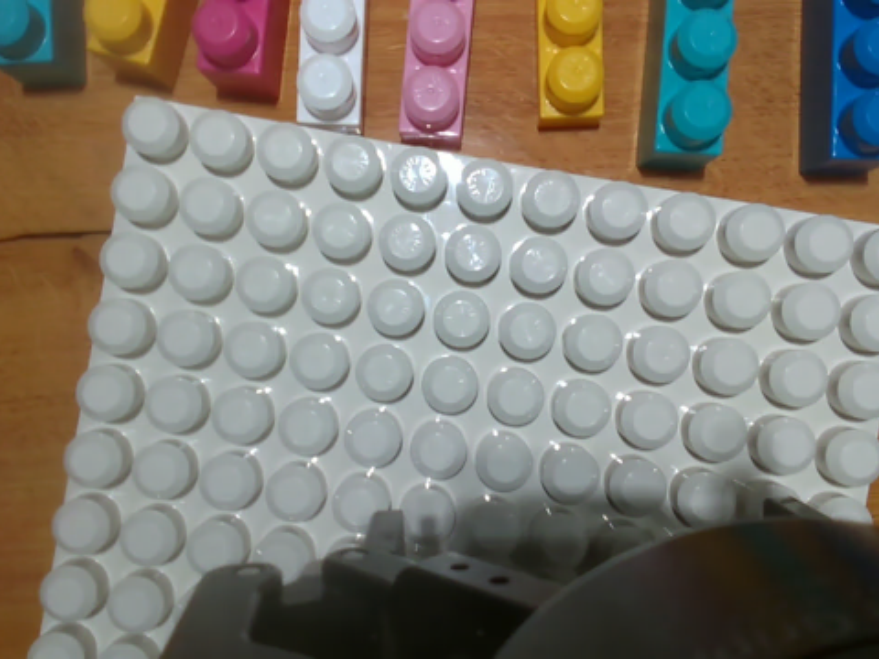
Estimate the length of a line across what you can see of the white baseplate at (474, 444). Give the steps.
True size ≈ 37.2 cm
Edges: (84, 377), (867, 513)
Apparent size = √((867 − 84)² + (513 − 377)²) = 795 px
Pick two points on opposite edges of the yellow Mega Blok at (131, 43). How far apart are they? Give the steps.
True size ≈ 4.6 cm
Edges: (88, 43), (185, 43)
Apparent size = 185 − 88 = 97 px
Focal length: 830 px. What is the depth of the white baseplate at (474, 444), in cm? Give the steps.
Depth = focal length × true size / apparent size = 830 × 37.2 / 795 = 38.8 cm
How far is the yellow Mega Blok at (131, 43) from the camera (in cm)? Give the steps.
Depth = focal length × true size / apparent size = 830 × 4.6 / 97 = 39.4 cm
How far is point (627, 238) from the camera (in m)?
0.397
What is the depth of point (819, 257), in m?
0.384
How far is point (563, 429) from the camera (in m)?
0.399
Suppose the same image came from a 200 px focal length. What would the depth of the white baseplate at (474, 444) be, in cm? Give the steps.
Depth = focal length × true size / apparent size = 200 × 37.2 / 795 = 9.4 cm
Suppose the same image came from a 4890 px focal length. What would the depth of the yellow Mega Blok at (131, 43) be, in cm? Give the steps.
Depth = focal length × true size / apparent size = 4890 × 4.6 / 97 = 231.9 cm
